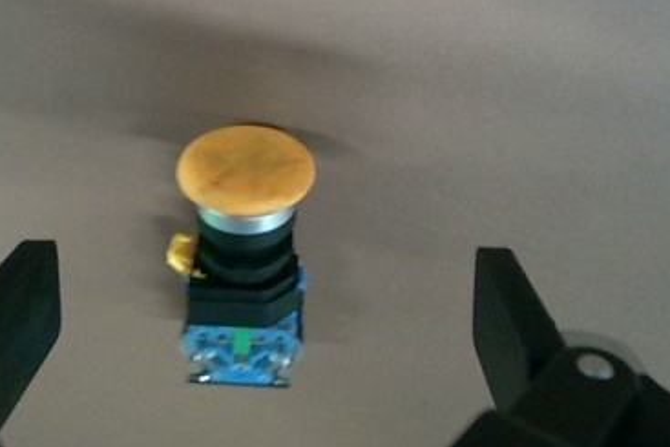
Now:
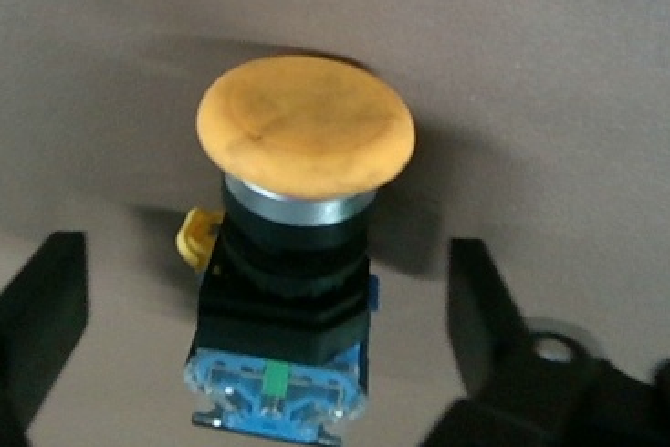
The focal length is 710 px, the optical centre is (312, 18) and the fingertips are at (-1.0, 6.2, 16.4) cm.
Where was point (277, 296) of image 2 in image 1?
[238, 283]
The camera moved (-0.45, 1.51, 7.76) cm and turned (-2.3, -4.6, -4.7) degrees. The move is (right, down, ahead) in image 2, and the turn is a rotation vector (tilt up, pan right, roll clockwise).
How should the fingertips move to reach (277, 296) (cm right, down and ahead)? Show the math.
In image 1: (238, 283)
Lens distortion: small
With the camera's turn undone = (238, 283) rotated by (2.3, 4.6, 4.7) degrees = (276, 245)
Shift in y = 245 − 296 = -51 px
Pixels from centre = 245 − 18 = 227 px
Depth = (focal length × move down − pixels from centre × move ahead) / shift = (710 × 1.51 − 227 × 7.76) / (-51) = (1072.1 − 1761.52) / (-51) = -689.42 / (-51) = 13.5 cm
Right of the camera = (x − centre x) × depth / focal length = (277 − 312) × 13.5 / 710 = -0.7 cm
Down from the camera = (y − centre y) × depth / focal length = (296 − 18) × 13.5 / 710 = 5.3 cm
Offset = (right, down, depth) − fingertips = (-0.7, 5.3, 13.5) − (-1.0, 6.2, 16.4) = (0.3, -0.9, -2.9) cm
Between the fingers? maybe
